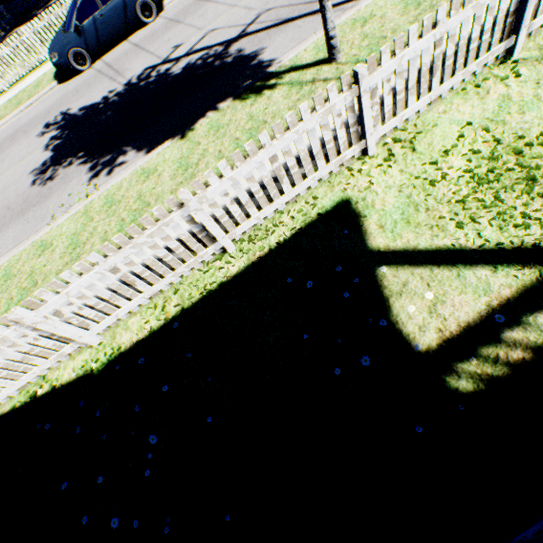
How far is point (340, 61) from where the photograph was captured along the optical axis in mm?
5731

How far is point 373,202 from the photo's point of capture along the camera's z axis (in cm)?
413

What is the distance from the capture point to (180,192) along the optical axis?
3605 mm

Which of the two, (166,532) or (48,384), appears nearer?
(166,532)

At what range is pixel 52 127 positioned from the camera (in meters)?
9.91

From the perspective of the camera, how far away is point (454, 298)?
10.5 ft

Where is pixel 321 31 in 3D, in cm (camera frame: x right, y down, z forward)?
(112, -533, 673)

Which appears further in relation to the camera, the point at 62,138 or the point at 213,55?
the point at 62,138

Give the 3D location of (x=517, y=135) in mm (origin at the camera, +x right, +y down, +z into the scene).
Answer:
(3071, -1698, 3784)

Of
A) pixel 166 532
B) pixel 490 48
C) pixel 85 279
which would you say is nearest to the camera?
pixel 166 532

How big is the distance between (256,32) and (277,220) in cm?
632

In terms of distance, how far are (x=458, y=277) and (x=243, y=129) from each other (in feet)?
15.0

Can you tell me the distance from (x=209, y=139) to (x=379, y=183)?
11.8ft

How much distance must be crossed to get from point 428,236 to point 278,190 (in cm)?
225

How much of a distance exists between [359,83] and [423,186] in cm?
151

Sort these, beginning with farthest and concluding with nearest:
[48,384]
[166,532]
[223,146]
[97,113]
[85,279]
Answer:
[97,113], [223,146], [48,384], [85,279], [166,532]

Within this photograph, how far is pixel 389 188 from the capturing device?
4139mm

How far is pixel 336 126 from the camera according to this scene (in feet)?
13.0

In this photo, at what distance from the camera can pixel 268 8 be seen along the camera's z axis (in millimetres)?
8253

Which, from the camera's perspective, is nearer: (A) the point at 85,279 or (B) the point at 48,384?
(A) the point at 85,279

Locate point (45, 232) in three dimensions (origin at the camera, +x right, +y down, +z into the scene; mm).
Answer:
(-4943, -849, 6707)

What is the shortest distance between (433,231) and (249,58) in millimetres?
6401

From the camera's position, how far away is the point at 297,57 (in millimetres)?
6338
